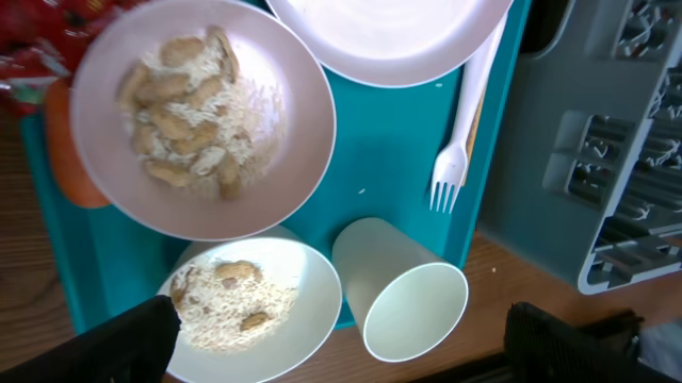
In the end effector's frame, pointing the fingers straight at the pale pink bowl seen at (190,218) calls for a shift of 8.0 centimeters left and 2.1 centimeters down.
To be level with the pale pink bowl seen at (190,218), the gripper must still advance 8.8 centimeters.
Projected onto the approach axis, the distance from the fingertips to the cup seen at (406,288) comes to 13.5 centimeters.
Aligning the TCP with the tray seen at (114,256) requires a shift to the left.
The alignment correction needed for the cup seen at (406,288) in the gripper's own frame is 5.0 centimeters right and 11.1 centimeters down.
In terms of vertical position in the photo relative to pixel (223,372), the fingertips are further up.
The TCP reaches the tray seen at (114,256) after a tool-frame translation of 14.4 centimeters left, 6.1 centimeters down and 10.6 centimeters forward.
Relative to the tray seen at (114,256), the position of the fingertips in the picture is lower.
